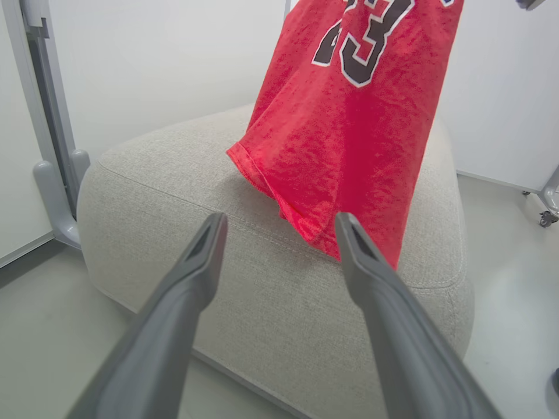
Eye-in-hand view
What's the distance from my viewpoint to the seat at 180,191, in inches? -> 13.6in.
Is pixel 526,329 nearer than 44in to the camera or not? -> Yes.
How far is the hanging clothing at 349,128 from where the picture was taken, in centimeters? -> 22.6cm.
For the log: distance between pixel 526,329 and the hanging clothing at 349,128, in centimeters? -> 73.3cm.
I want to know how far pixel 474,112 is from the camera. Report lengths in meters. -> 1.085m.
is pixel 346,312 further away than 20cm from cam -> Yes.
